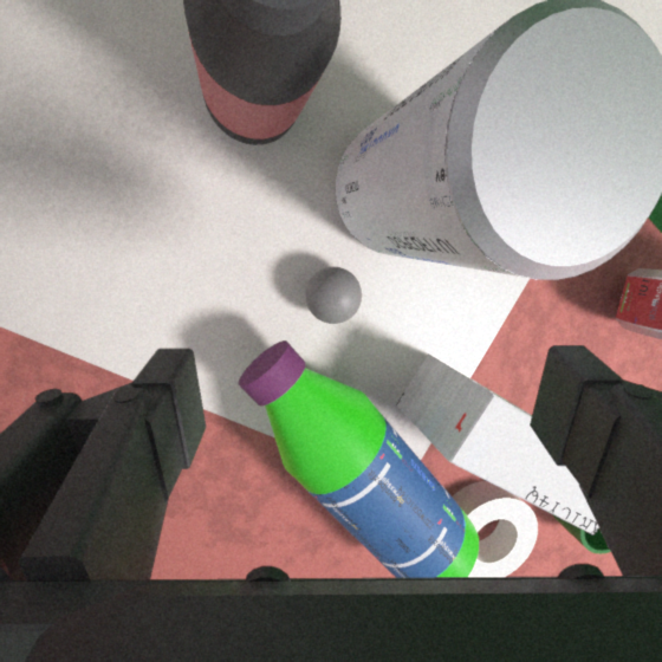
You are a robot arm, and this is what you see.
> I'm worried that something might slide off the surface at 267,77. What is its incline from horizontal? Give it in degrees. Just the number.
67
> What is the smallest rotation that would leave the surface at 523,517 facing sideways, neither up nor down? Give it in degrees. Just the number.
90
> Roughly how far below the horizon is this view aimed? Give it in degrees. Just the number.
71
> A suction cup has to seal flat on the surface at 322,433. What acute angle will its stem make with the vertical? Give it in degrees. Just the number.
24
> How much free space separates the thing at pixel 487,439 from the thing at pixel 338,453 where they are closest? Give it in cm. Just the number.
0.9
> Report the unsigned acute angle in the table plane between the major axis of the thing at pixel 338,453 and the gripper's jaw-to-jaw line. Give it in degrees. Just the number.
52
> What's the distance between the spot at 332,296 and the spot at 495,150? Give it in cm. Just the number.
10.7
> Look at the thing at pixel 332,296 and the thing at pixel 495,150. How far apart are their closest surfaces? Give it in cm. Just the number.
1.6
